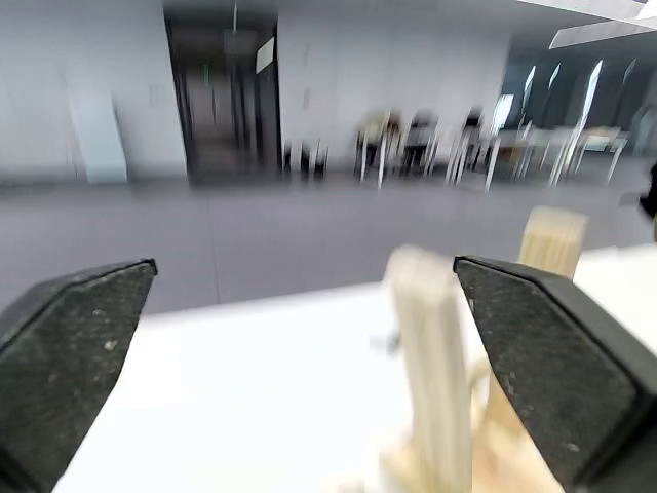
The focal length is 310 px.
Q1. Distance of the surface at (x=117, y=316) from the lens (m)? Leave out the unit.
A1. 0.079

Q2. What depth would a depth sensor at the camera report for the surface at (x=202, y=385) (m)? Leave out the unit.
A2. 0.351

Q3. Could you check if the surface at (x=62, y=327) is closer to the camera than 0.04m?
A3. No

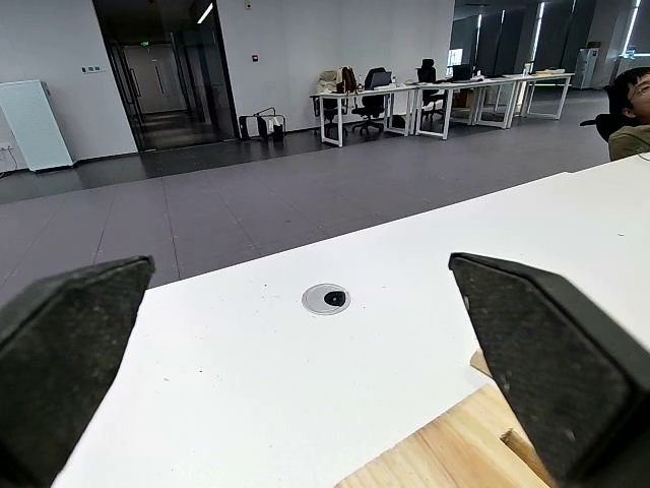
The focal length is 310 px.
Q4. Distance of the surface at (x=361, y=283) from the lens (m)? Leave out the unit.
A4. 0.422

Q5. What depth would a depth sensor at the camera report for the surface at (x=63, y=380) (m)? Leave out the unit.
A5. 0.061

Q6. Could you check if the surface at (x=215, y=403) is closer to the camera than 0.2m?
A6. No

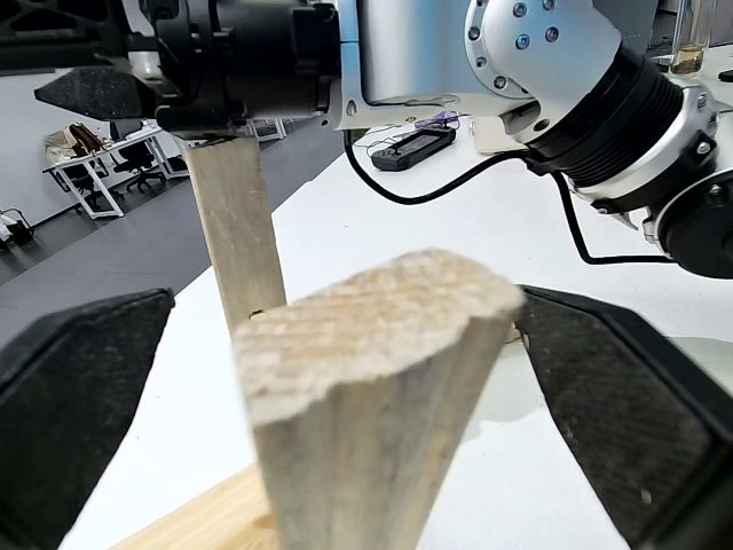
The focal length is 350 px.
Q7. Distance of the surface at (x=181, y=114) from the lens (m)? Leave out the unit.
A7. 0.141

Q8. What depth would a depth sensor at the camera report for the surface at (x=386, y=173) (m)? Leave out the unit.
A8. 0.761

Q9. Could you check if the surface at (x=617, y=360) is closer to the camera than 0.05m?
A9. No

